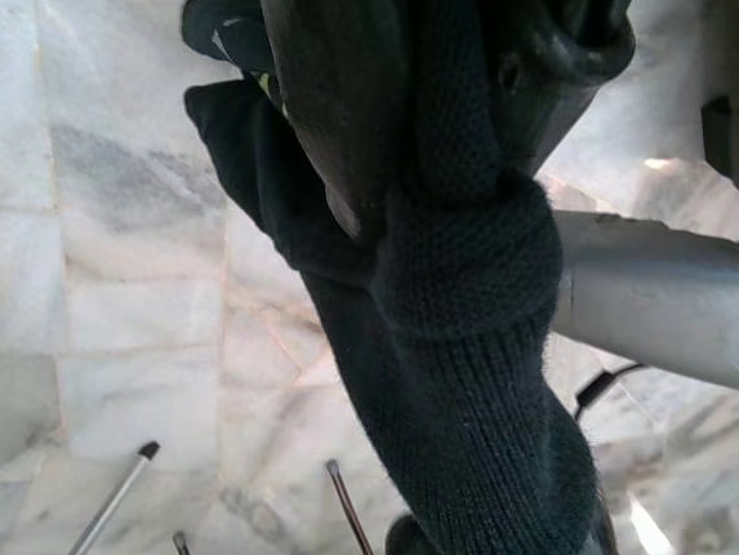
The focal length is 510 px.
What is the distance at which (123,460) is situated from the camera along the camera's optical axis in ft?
3.345

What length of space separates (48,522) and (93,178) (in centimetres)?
76.1

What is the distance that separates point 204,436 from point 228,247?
1.429ft

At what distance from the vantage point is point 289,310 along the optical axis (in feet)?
3.137

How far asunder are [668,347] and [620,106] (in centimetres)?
77.1

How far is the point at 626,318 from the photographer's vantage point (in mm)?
289

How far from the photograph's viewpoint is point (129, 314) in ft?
2.851

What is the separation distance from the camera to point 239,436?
107.5 cm

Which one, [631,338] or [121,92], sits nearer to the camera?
[631,338]

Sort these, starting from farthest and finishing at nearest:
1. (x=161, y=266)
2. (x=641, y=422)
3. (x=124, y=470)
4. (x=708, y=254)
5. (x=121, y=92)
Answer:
(x=641, y=422) → (x=124, y=470) → (x=161, y=266) → (x=121, y=92) → (x=708, y=254)

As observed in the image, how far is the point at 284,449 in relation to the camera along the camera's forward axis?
1130 millimetres

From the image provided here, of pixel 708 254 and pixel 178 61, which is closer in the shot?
pixel 708 254

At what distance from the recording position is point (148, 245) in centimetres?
81.8

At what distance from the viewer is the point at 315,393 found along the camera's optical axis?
1.073 metres

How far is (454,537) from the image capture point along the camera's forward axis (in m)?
0.072

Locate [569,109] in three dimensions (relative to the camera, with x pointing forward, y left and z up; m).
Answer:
(0.065, -0.025, 0.021)

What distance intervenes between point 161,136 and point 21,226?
0.245m

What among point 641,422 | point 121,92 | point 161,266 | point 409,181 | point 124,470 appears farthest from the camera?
point 641,422

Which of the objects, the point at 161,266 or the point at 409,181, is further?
the point at 161,266

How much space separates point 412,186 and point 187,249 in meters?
0.838

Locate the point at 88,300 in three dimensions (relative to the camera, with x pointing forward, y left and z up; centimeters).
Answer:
(83.4, 45.7, -3.7)

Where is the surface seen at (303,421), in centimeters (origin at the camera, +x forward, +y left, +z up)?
(110.4, 14.2, -31.0)

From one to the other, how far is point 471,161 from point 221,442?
111.9 cm
